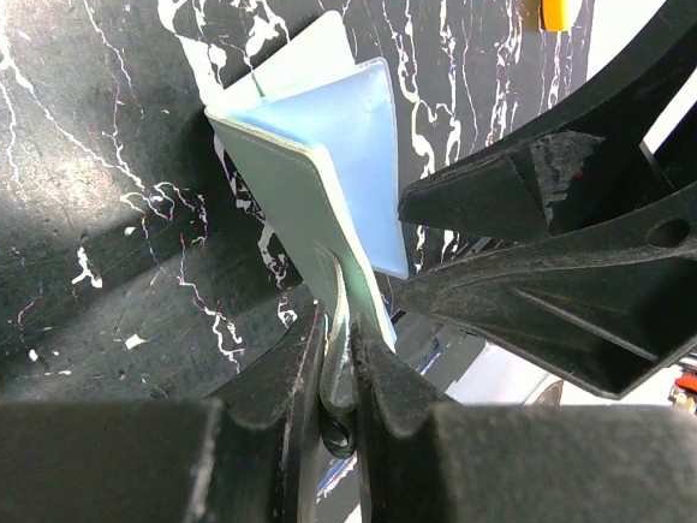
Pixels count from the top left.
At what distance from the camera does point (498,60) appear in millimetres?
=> 367 millimetres
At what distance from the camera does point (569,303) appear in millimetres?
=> 146 millimetres
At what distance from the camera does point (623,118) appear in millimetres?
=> 160 millimetres
